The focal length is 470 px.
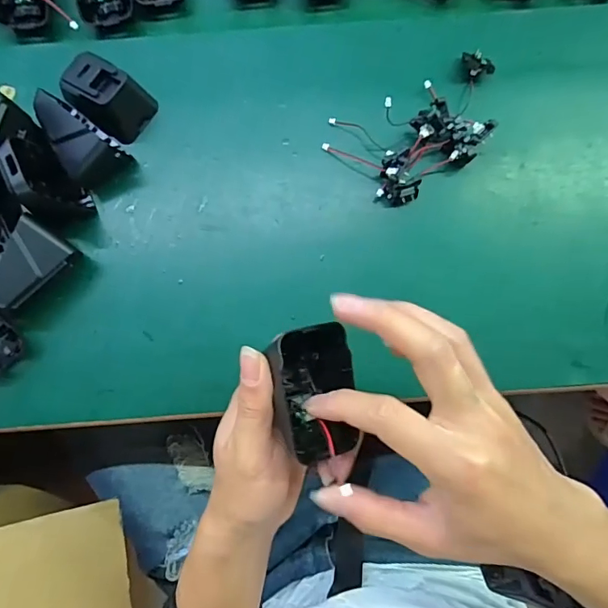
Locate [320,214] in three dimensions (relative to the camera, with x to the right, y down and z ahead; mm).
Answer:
(12, -68, 365)

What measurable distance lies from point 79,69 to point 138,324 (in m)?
0.191

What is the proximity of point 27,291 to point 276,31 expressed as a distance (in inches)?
11.14

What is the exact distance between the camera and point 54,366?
1.105 feet

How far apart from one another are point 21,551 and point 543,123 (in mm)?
512

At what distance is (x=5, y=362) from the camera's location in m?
0.334

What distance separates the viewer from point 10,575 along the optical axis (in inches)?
12.60

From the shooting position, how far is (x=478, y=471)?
8.27 inches

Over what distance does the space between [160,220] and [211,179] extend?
0.051 meters

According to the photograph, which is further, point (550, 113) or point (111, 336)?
point (550, 113)

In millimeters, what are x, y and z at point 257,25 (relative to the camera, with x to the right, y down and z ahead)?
(-40, -229, 397)

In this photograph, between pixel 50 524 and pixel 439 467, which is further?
pixel 50 524

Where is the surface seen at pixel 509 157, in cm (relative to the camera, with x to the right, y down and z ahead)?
(15.5, -11.1, 37.3)

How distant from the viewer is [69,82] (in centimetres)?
34.2

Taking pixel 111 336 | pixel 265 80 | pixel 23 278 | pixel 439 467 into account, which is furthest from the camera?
pixel 265 80

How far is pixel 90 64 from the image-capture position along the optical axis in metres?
0.341

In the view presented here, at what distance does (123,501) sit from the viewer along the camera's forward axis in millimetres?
438

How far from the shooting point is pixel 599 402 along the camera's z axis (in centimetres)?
91.1

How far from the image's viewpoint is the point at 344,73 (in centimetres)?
37.7

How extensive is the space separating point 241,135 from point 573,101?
0.261 metres

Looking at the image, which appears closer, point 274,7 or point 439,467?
point 439,467

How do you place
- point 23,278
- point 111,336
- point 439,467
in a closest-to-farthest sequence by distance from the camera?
1. point 439,467
2. point 23,278
3. point 111,336

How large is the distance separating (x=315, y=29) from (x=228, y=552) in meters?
0.391
